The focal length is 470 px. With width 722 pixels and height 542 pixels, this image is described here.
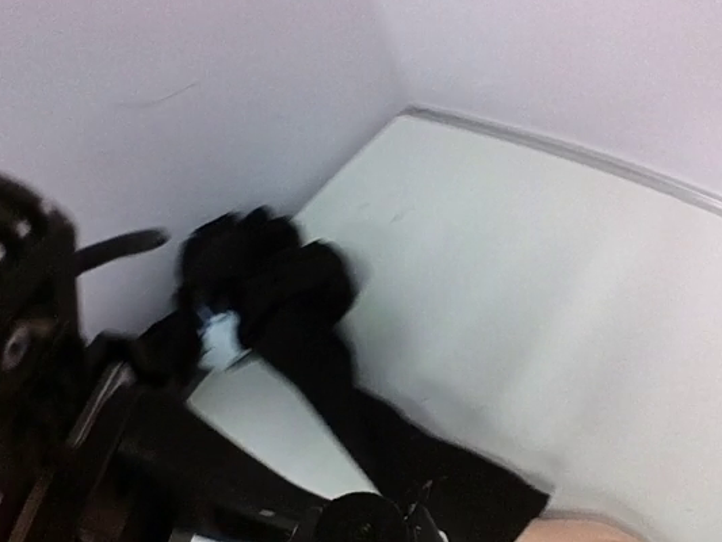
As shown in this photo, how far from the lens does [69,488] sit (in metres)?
0.089

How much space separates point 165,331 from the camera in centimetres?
55.6

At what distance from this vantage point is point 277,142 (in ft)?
2.141

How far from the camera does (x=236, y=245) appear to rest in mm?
562

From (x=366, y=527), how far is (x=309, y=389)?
37.2cm

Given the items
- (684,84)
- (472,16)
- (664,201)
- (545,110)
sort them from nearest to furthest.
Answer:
(684,84), (664,201), (472,16), (545,110)

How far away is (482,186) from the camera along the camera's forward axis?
23.78 inches

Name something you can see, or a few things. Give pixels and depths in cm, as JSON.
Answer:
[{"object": "cap", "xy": [361, 531], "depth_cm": 7.6}]

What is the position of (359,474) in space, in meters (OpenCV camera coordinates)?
(-0.002, 0.198, 0.424)

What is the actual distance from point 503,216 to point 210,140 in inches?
15.32

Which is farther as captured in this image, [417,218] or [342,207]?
[342,207]

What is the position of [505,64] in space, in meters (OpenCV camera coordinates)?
(0.200, -0.289, 0.587)

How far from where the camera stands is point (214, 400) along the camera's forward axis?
54.0cm

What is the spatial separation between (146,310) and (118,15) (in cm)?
38.9

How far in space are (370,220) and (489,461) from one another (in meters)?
0.368

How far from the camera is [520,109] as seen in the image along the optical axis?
0.632m

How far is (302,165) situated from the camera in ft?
2.295

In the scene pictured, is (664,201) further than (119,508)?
Yes
